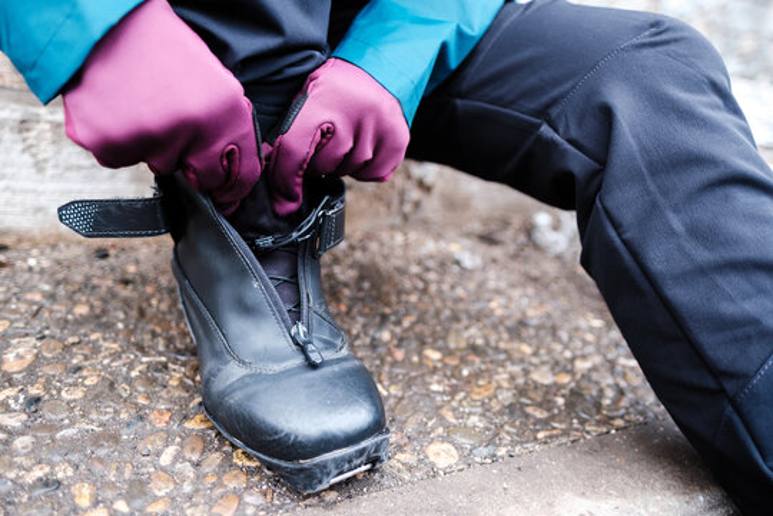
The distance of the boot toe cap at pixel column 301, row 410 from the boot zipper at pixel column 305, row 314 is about 0.077 m.
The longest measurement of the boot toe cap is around 0.100 m.
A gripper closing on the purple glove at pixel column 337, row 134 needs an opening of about 0.094 m.
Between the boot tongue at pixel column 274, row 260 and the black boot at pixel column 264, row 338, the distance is 0.059 m.
